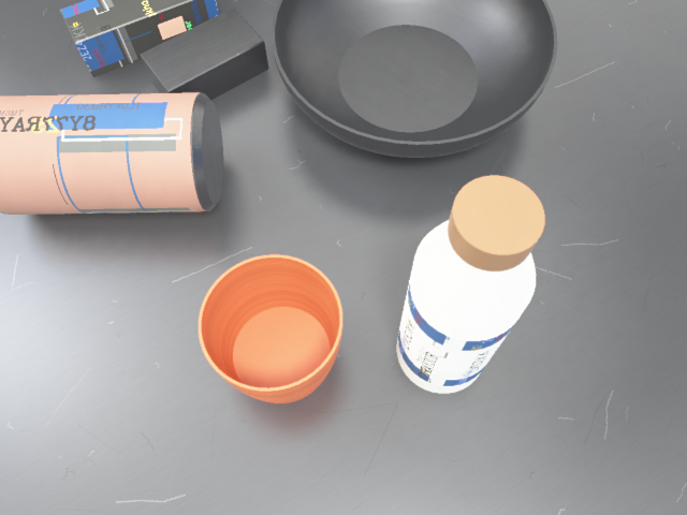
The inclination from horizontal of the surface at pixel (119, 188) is 68°.
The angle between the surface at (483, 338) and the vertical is 0°.
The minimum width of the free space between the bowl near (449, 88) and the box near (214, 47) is 1.1 cm.
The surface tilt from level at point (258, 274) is 85°.
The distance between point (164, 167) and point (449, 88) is 19.5 cm.
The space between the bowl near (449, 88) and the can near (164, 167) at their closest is 4.3 cm.
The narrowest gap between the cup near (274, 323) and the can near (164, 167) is 5.5 cm.
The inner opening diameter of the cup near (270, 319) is 6.4 cm.
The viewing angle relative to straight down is 26°.
